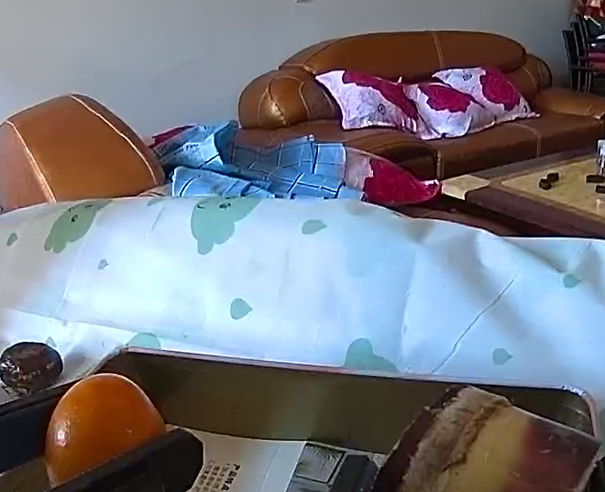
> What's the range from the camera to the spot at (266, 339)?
0.293 m
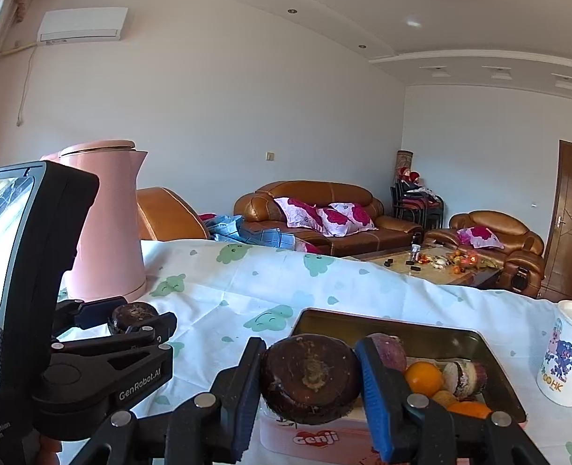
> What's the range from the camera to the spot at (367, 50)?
3.352 m
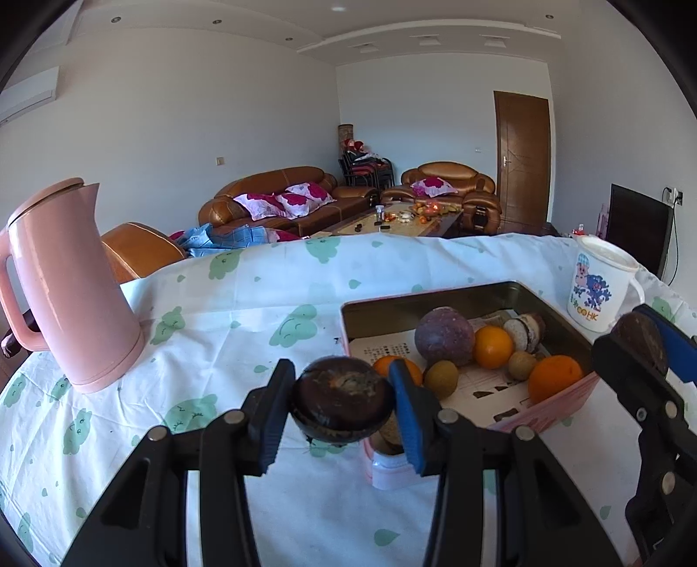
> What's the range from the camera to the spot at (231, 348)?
0.265 m
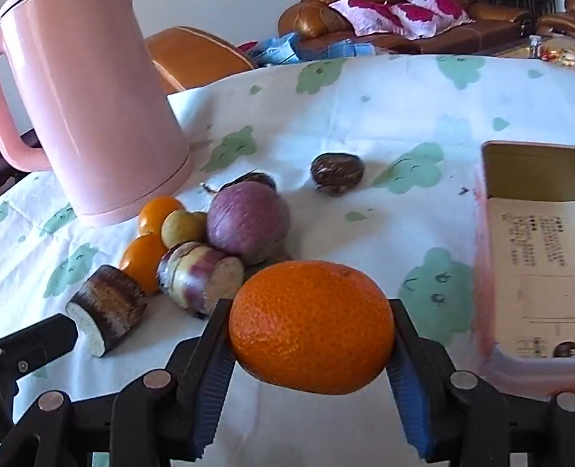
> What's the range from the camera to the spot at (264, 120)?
0.349 m
